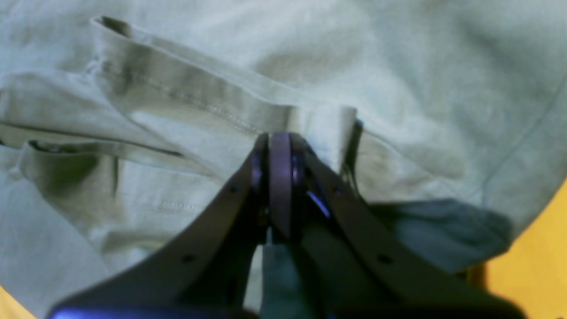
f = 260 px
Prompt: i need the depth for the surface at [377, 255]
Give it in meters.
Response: 0.059

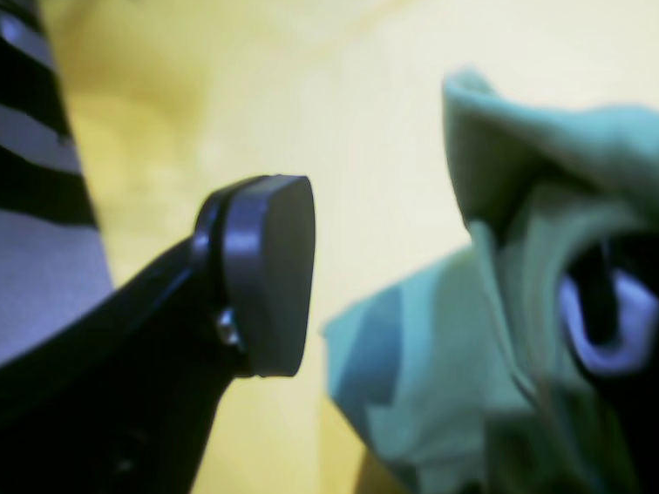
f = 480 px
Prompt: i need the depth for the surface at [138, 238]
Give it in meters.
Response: 0.303

